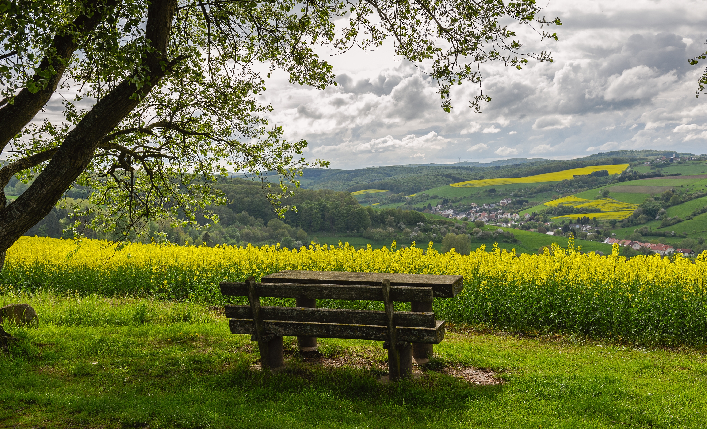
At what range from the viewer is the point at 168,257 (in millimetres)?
13156

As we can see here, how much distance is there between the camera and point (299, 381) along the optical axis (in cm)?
490

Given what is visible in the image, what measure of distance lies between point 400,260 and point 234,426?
824cm

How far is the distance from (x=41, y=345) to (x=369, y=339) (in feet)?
16.7

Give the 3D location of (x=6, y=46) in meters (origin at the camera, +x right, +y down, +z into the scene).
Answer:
(-3.33, -1.62, 4.09)

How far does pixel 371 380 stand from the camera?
15.9ft

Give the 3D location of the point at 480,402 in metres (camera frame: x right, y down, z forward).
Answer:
(1.31, 1.94, 4.39)

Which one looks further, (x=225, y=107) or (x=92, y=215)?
(x=92, y=215)

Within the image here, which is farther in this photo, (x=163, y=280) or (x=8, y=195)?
(x=8, y=195)

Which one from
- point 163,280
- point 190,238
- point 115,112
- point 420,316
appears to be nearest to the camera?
point 420,316

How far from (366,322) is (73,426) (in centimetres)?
293

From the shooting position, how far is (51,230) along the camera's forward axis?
35594 millimetres

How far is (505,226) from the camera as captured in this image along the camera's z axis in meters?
67.6

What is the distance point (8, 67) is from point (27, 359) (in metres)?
3.92

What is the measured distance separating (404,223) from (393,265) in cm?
3940

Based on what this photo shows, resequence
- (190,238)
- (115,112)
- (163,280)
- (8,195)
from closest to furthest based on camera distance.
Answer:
(115,112)
(163,280)
(190,238)
(8,195)

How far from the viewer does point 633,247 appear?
29969mm

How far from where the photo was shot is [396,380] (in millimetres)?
4879

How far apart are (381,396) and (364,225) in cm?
4195

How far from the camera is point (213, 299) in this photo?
11.2m

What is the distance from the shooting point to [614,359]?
668cm

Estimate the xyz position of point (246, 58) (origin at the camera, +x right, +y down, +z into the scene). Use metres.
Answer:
(-2.05, -2.99, 8.15)

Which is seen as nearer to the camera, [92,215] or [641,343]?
[641,343]
